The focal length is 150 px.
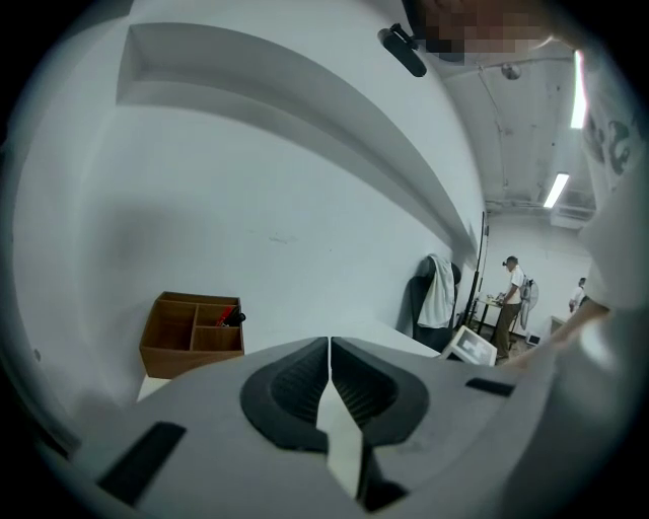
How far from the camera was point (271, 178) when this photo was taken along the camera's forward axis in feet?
1.228

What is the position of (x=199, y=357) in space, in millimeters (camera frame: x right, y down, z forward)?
(-216, 169, 189)

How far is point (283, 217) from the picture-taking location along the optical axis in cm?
41.0

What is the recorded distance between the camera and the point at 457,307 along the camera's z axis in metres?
2.112

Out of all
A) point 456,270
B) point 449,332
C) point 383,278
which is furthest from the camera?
point 456,270

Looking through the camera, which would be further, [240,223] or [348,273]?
[348,273]

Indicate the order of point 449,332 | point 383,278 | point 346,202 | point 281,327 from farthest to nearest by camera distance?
point 449,332 → point 383,278 → point 346,202 → point 281,327

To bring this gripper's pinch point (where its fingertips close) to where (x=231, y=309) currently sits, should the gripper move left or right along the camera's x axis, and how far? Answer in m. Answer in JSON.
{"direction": "left", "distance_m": 0.213}

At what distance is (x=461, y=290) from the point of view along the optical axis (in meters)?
2.030

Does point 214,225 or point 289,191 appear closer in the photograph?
point 214,225

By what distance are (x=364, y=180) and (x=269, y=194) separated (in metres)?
0.375

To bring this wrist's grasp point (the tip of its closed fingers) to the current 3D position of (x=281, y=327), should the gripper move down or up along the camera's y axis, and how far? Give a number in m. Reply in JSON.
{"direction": "down", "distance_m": 0.168}

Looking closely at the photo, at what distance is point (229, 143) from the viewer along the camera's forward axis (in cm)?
29.8

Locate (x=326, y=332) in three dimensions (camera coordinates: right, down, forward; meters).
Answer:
(0.001, 0.287, 0.554)

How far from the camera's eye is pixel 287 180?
39.9 centimetres

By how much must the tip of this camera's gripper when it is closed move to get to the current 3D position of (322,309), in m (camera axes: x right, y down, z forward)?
(-0.018, 0.130, 0.420)

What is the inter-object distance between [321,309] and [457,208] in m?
1.095

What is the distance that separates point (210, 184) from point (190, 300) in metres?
0.282

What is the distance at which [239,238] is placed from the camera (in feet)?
1.166

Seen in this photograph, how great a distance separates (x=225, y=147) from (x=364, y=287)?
0.673m

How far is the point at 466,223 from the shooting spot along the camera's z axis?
102.6 cm

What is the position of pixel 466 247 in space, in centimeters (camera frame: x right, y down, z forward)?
(193.8, -14.8, 165.9)

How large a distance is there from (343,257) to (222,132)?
531mm

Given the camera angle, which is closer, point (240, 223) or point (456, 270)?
point (240, 223)

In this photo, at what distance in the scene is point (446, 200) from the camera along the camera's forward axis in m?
0.750

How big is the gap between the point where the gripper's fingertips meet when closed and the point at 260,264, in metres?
0.340

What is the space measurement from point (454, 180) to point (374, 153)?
0.593 m
